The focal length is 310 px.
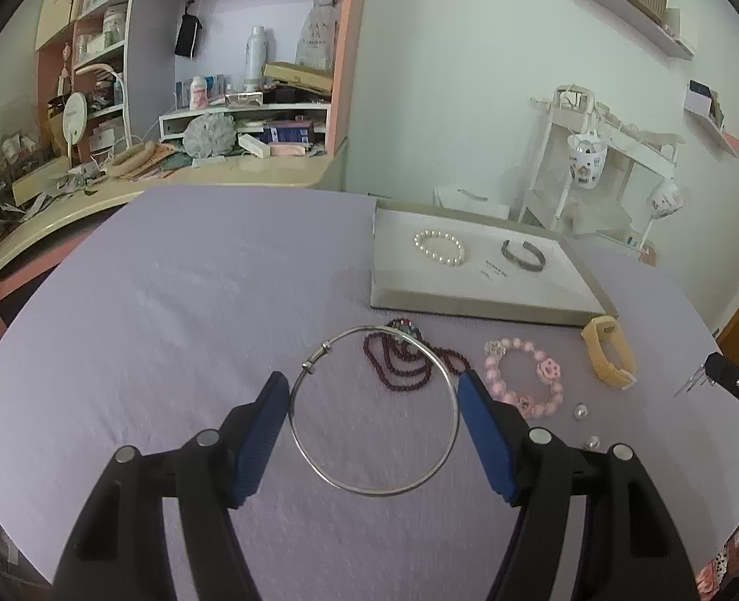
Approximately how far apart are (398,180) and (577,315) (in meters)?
0.76

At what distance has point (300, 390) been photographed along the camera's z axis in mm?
207

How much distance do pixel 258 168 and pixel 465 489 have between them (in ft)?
2.01

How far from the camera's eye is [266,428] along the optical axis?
87 millimetres

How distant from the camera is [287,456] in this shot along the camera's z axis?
171 mm

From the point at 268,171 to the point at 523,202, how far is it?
0.75 m

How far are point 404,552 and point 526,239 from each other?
42.3 centimetres

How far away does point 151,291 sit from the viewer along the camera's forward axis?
0.26 metres

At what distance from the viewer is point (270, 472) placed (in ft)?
0.53

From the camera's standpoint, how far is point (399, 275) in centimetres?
31.3

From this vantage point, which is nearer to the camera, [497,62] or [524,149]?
[497,62]

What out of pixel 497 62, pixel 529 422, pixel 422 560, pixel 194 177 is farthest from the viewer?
pixel 497 62

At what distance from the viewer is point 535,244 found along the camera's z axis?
406mm

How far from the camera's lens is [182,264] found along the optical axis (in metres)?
0.29

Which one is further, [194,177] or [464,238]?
[194,177]

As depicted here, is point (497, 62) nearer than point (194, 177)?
No

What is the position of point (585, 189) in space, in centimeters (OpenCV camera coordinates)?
(53.8, -27.9, 59.2)

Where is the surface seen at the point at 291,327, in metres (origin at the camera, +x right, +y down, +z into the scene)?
(-0.065, 0.022, 0.251)

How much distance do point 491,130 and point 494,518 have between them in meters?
0.94

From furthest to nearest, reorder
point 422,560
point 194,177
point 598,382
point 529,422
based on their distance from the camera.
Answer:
point 194,177 → point 598,382 → point 529,422 → point 422,560

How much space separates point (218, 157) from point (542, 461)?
2.504 feet

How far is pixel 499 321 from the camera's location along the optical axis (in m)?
0.28

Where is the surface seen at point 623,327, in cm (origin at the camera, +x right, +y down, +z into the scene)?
(33.3, 3.5, 30.2)
